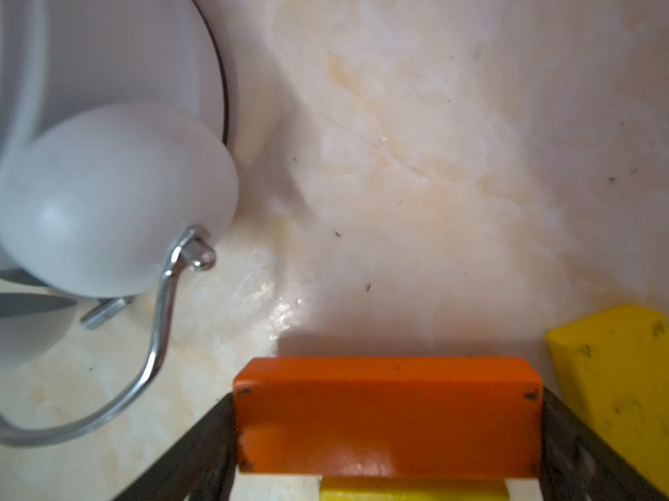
Operator: If the white clock and the yellow bar at (625, 397) traded places in a tray, with the yellow bar at (625, 397) moving to where the white clock is, which way in the image would the yellow bar at (625, 397) move, right or left?
Robot: Left.
Operator: If this image were mirrored left-to-right, would the white clock then be to the left or right of the yellow bar at (625, 397)?
Robot: Right.
Operator: Moving straight at a fixed speed, which of the yellow bar at (625, 397) or the white clock would take the camera fewer seconds to touch?
Robot: The white clock.
Operator: Using a heat-style depth colormap where near is light and far is dark, would the white clock or the yellow bar at (625, 397) be the darker patch? Answer the yellow bar at (625, 397) or the white clock.
Robot: The yellow bar.
